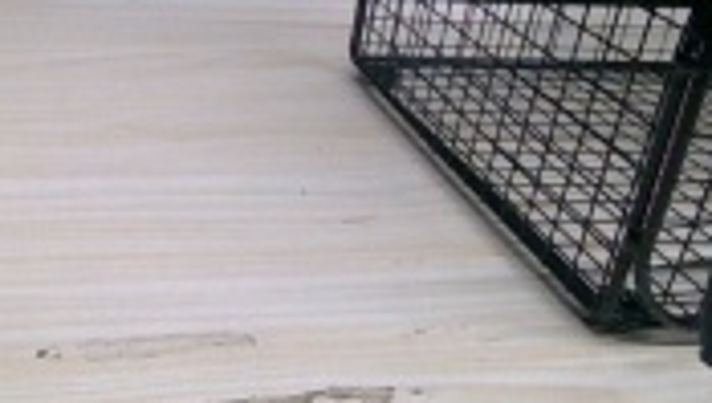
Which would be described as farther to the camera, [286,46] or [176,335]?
[286,46]

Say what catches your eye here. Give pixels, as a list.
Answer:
- black wire basket (575,10)

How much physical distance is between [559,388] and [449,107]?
0.18 m

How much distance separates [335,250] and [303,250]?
0.036 feet

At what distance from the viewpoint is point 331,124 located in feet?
1.23

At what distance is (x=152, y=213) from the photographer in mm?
288

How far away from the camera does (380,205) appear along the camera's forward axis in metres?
0.32

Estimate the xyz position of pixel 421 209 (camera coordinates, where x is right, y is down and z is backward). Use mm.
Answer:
(22, 2, -324)

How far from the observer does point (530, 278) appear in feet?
0.97

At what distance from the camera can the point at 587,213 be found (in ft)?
1.04

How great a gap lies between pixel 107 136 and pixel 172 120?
0.03m

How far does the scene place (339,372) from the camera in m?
0.24

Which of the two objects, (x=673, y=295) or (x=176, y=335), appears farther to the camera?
(x=673, y=295)

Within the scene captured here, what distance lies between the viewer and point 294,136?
361 millimetres

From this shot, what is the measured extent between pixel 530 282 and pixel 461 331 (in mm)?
41

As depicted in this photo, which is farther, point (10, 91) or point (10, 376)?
point (10, 91)

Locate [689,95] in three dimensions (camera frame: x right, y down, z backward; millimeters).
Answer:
(82, -27, -237)

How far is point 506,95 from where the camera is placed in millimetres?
399
